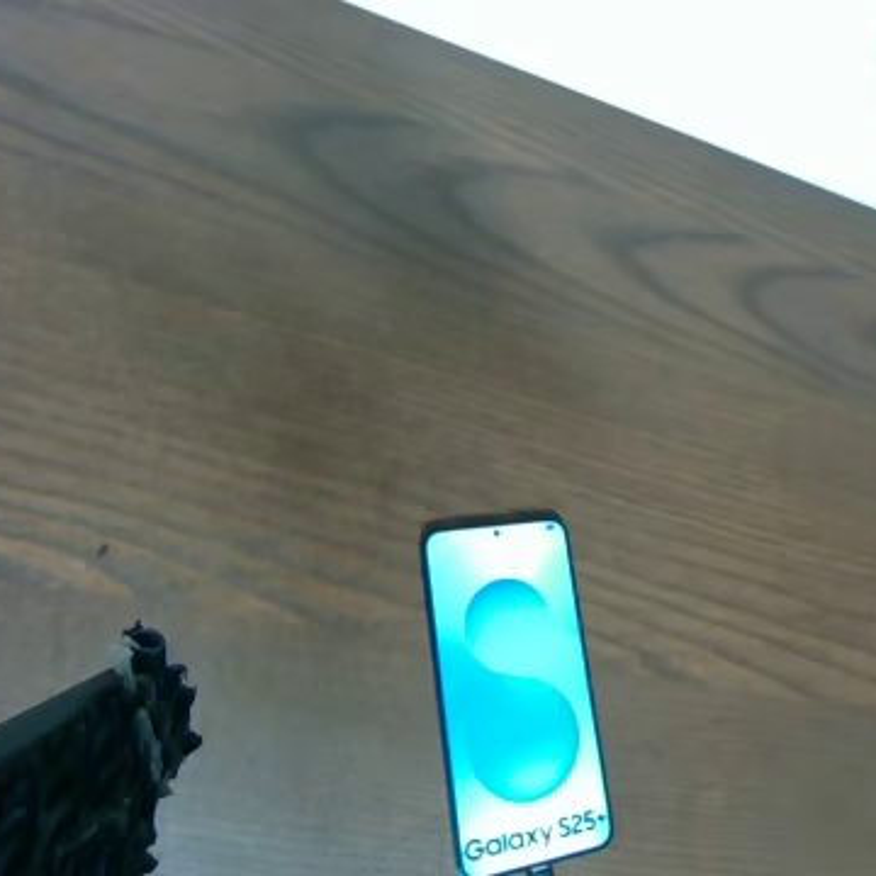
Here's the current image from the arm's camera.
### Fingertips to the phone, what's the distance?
roughly 29 cm

